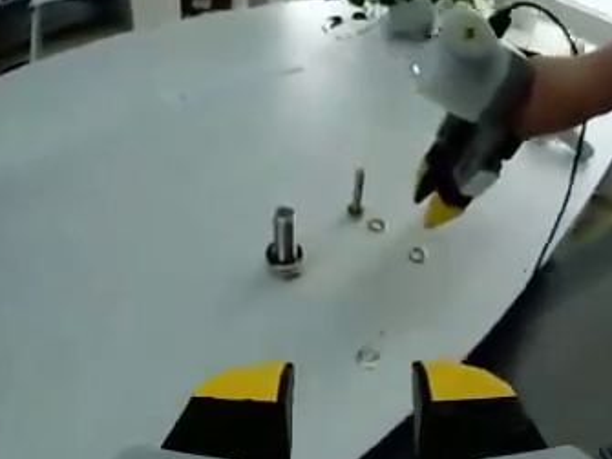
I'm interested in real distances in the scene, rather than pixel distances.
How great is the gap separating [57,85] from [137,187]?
52.7cm

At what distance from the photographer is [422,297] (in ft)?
1.149

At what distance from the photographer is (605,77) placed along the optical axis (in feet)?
0.663

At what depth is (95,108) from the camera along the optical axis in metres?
0.624

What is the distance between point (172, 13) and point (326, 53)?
8.356 feet

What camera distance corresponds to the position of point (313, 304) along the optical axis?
0.346m

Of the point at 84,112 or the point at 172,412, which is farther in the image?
the point at 84,112

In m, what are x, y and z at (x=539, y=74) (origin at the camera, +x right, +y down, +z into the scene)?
(0.177, -0.117, 0.239)

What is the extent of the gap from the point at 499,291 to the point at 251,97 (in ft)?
1.668

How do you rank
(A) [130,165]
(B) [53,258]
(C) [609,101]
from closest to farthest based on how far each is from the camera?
(C) [609,101] < (B) [53,258] < (A) [130,165]

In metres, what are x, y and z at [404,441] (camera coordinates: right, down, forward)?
(0.069, 0.162, 0.256)

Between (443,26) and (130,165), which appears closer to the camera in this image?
(443,26)

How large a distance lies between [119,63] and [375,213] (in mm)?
751

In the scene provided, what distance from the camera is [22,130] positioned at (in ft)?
1.876

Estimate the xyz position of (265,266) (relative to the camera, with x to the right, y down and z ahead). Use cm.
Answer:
(-3.9, 3.6, 37.7)

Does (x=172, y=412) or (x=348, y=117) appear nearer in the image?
(x=172, y=412)

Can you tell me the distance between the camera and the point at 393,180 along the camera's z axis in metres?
0.480

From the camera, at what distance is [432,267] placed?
376mm

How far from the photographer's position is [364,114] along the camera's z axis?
24.05 inches

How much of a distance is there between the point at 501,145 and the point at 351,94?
0.440 metres

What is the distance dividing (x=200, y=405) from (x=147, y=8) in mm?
3254

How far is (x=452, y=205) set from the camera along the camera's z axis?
334 millimetres

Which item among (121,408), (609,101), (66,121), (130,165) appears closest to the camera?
(609,101)
